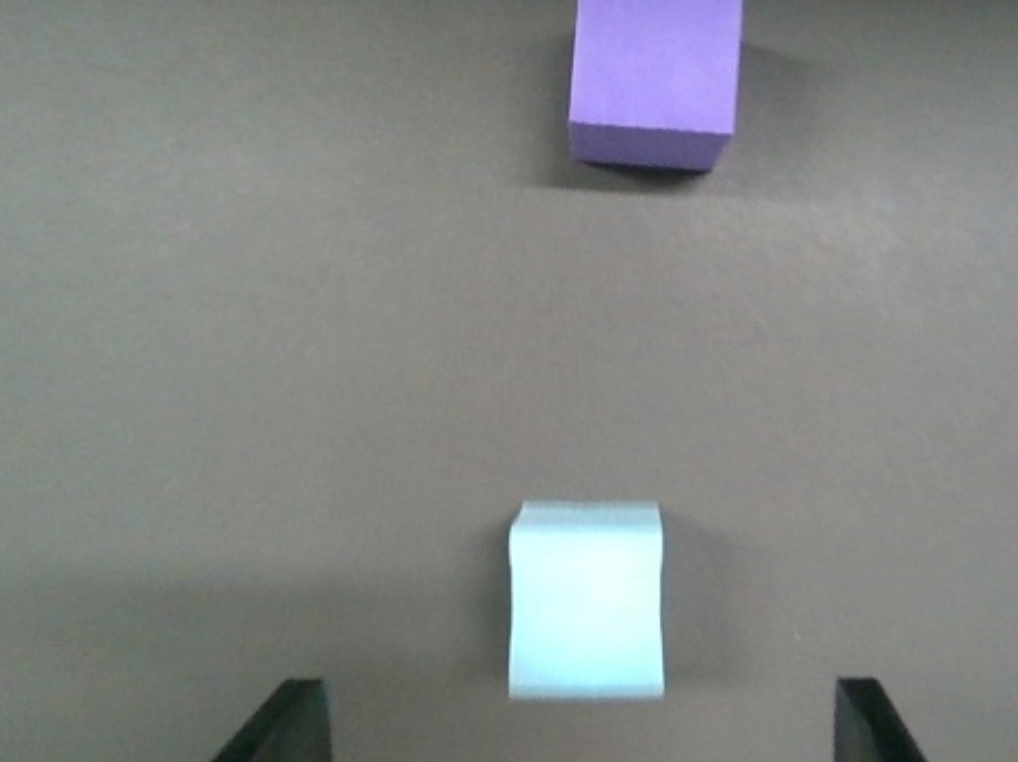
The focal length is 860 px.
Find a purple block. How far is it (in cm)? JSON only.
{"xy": [656, 29], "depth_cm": 32.2}
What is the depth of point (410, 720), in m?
0.388
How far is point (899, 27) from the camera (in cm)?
38.1
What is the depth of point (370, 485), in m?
0.383
